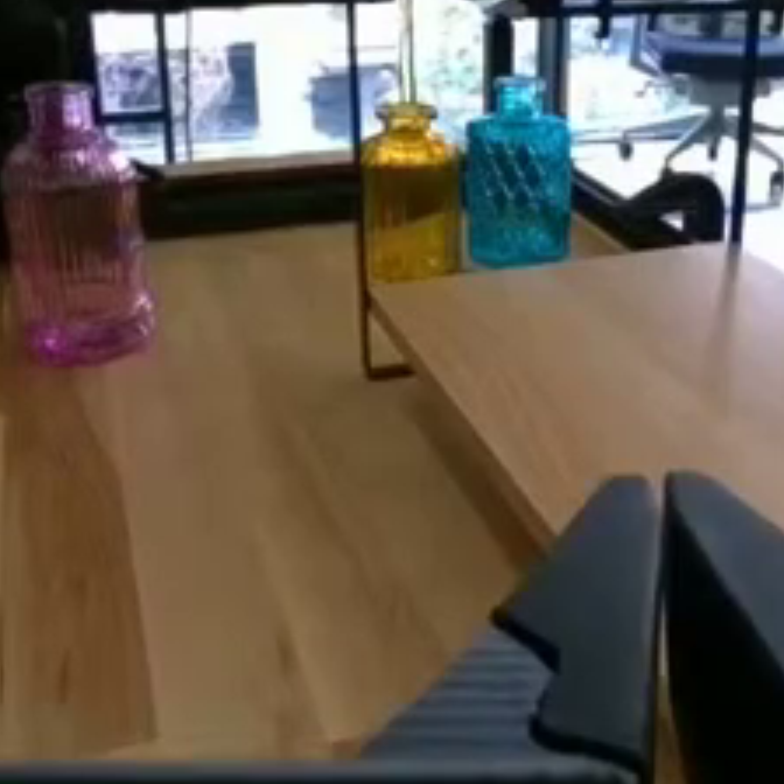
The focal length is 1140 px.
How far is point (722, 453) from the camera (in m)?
0.397
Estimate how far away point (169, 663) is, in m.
0.352
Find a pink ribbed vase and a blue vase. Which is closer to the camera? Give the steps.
Pink ribbed vase: pixel (64, 180), depth ≈ 52.6 cm
Blue vase: pixel (516, 145), depth ≈ 68.2 cm
Depths: 52.6 < 68.2
Closer: pink ribbed vase
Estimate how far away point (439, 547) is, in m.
0.415
